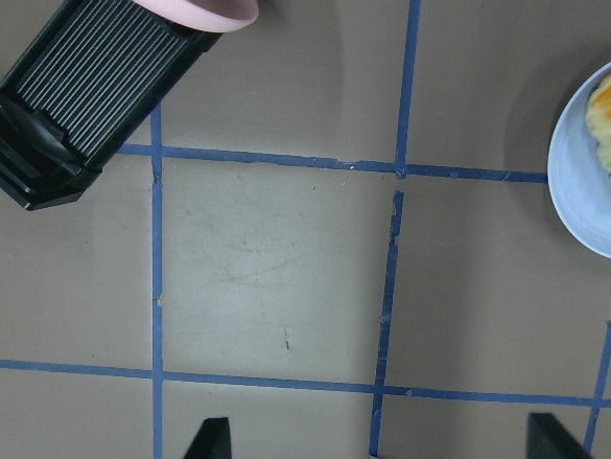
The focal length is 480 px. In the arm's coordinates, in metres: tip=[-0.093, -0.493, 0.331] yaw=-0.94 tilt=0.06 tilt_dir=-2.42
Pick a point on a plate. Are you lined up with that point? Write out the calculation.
Plate: pixel (586, 201)
Going straight down, the gripper lands at: (349, 251)
Offset right in the image ≈ 0.235 m
Offset up in the image ≈ 0.046 m
Image right, in the arm's axes = (cos(yaw), sin(yaw)) = (cos(-0.94), sin(-0.94)) = (0.590, -0.808)
Image up, in the arm's axes = (-sin(yaw), cos(yaw)) = (0.808, 0.590)
Move = offset right × image right + offset up × image up = 0.235 × (0.590, -0.808) + 0.046 × (0.808, 0.590) = (0.176, -0.163) m
Goal = tip + move = (-0.093, -0.493) + (0.176, -0.163) = (0.083, -0.656) m
Distance to move = √(0.176² + (-0.163)²) = 0.240 m
Lined up (within 0.02 m)? 0.240 ≥ 0.02, so no
